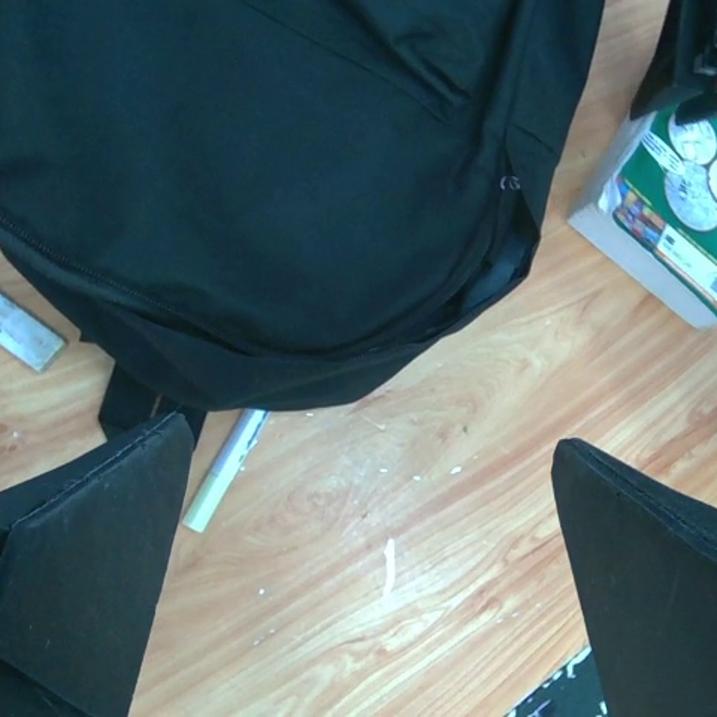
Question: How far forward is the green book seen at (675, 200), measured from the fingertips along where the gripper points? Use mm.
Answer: 296 millimeters

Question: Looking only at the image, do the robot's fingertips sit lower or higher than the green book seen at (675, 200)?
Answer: Lower

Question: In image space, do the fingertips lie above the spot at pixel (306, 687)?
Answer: Yes

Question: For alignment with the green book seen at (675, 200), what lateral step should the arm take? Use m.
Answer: Right: 0.209 meters

